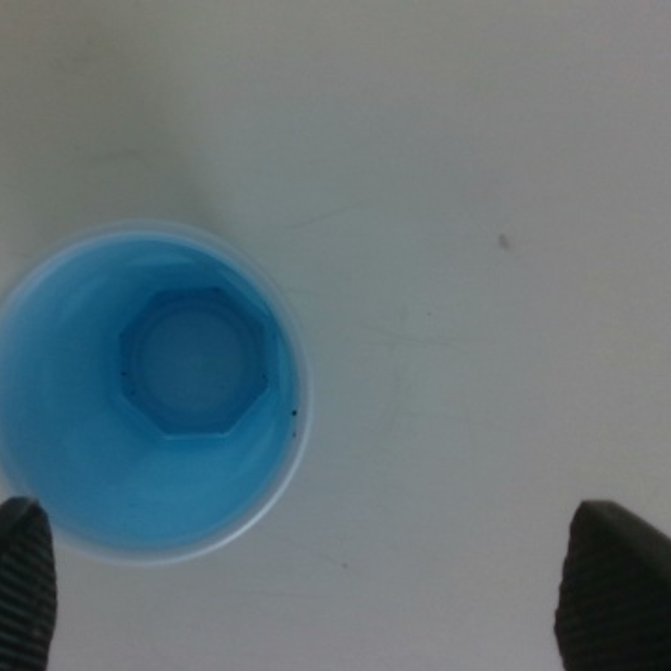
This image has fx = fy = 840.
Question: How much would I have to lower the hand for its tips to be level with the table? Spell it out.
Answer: Five inches.

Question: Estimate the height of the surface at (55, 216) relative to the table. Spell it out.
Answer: Zero inches.

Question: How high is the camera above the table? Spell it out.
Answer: Ten inches.

